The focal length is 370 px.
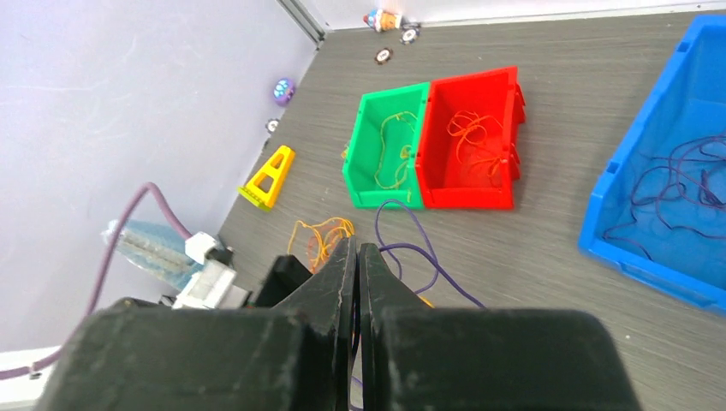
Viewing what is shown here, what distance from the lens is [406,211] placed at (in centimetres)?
57.0

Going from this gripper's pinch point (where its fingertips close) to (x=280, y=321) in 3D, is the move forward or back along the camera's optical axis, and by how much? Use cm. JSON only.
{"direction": "back", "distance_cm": 11.5}

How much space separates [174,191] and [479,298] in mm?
650

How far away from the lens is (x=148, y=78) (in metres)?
0.691

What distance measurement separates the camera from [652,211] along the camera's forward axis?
15.58 inches

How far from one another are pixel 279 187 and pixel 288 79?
0.995ft

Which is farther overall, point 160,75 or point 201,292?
point 160,75

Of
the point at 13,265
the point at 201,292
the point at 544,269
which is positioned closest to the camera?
the point at 201,292

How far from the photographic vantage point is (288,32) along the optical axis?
0.883m

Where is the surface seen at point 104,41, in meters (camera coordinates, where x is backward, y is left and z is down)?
(-0.628, 0.447, -0.283)

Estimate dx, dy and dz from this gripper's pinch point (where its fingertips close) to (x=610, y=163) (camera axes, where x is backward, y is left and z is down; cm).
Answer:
(-18.8, -22.9, -5.7)

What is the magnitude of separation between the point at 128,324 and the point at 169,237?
2.428 ft

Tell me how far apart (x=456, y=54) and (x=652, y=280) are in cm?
46.1

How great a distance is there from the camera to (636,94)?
45.6 cm

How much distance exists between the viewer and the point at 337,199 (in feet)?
2.151

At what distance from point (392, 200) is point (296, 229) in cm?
22.4

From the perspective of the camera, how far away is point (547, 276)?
431 mm

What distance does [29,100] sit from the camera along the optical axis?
579 millimetres

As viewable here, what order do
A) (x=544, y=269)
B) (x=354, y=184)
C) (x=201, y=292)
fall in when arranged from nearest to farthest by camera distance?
(x=201, y=292)
(x=544, y=269)
(x=354, y=184)

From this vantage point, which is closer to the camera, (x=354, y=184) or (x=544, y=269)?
(x=544, y=269)

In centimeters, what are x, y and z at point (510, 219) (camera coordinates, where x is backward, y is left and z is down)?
(-48.0, -18.9, 1.7)

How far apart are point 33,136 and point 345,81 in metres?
0.549

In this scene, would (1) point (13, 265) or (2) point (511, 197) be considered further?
(1) point (13, 265)

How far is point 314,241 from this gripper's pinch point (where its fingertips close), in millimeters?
505

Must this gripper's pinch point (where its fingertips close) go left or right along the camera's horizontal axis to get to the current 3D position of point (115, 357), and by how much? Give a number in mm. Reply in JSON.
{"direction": "left", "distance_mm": 19}

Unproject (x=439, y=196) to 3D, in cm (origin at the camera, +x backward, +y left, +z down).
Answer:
(-50.1, -10.0, -1.4)

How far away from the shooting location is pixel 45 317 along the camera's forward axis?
0.669 m
